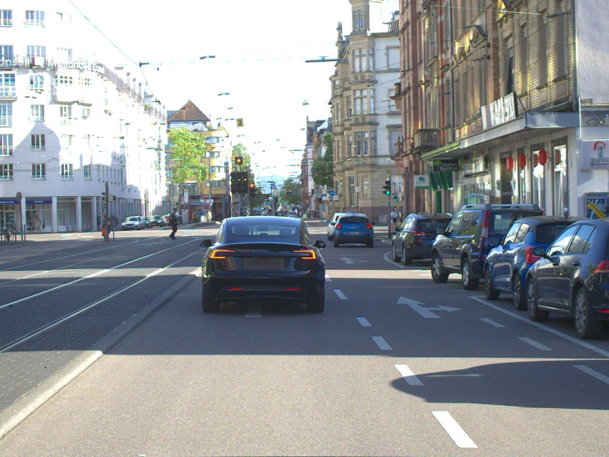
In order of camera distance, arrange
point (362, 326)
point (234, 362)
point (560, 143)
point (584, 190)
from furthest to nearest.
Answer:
point (560, 143) → point (584, 190) → point (362, 326) → point (234, 362)

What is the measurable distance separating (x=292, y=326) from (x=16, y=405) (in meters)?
7.64

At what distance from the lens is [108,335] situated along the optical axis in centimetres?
1571

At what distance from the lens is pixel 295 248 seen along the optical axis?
18577 mm

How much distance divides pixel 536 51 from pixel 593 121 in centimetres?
842

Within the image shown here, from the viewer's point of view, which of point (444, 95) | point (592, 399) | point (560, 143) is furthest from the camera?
point (444, 95)

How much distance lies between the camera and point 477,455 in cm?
871

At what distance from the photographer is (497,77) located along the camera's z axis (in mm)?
48936

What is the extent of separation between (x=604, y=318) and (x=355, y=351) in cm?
302

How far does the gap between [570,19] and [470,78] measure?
21094mm

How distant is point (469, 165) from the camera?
5654cm

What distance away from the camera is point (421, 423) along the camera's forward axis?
996cm

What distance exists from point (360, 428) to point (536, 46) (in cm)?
3420

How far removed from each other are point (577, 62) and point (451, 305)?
17.6 m

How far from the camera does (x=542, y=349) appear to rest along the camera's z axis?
1507 cm

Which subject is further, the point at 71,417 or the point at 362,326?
the point at 362,326

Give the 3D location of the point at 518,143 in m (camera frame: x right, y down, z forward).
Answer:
(7.36, -2.89, 44.95)

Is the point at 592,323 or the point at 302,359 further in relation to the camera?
the point at 592,323

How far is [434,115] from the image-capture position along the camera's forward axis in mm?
72176

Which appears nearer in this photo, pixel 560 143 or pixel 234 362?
pixel 234 362

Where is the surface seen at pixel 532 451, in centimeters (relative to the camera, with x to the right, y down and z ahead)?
(155, 151, 889)

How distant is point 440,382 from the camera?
12.4 m

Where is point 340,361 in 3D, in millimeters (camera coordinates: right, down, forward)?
(381, 1395, 13738)
